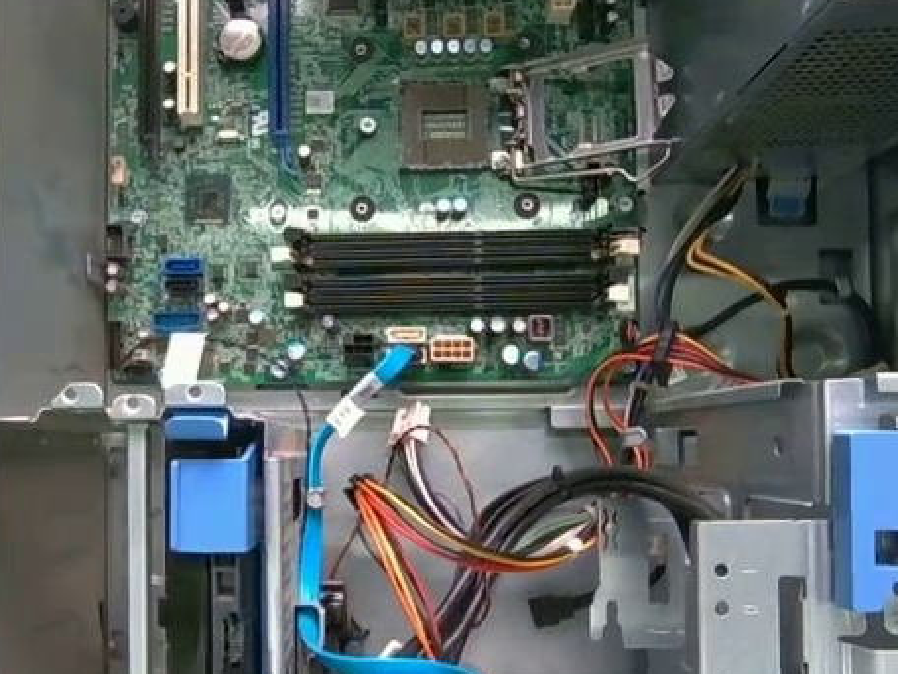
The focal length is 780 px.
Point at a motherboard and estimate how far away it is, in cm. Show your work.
Location: (375, 140)
Edges: (111, 165), (639, 165)
Span in pixels = 639 - 111 = 528 px
True span ≈ 23.9 cm
Depth = focal length * true span / span in pixels = 780 * 23.9 / 528 = 35.3 cm
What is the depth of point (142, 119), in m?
0.357
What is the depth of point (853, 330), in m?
0.350
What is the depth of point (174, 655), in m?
0.222
